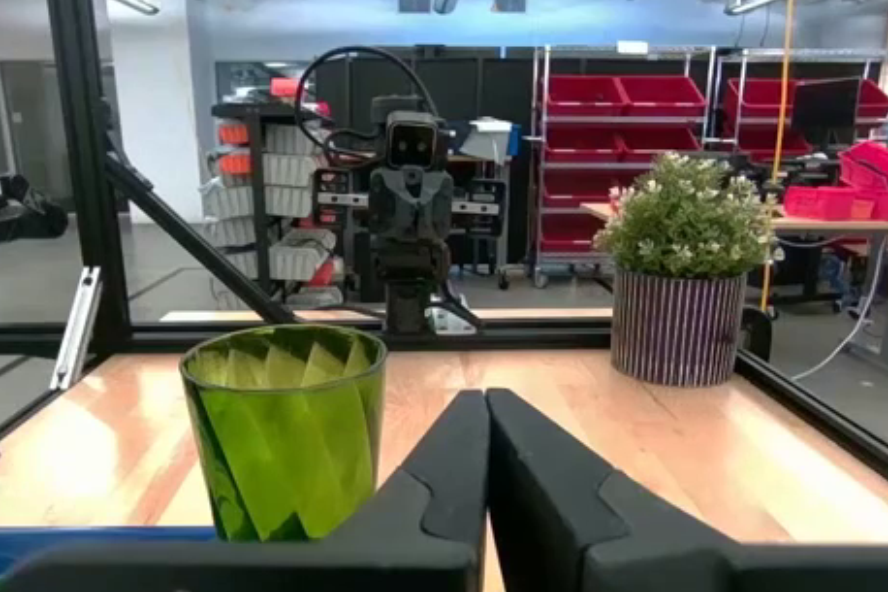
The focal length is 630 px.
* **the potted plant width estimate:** 15.6 cm
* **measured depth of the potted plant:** 60.3 cm
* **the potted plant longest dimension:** 23.1 cm
